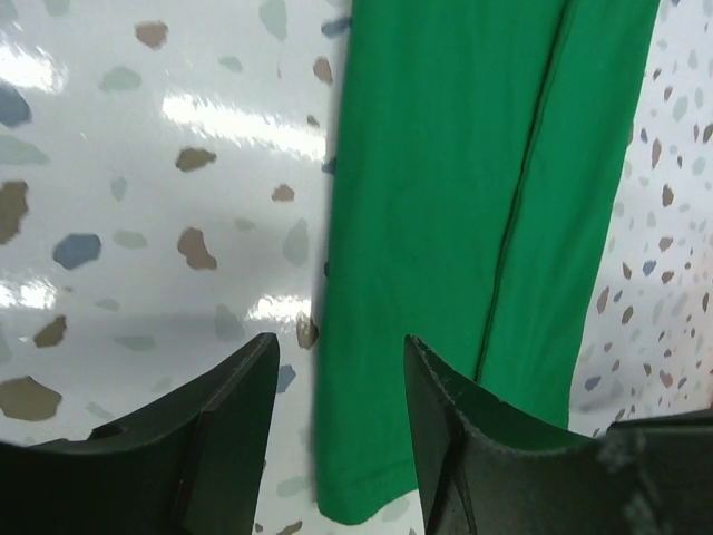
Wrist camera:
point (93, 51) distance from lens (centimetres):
14.6
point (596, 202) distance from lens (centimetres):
28.4
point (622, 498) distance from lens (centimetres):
3.3
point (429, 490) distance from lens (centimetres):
9.5
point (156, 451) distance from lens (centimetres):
5.8
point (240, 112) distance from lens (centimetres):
17.2
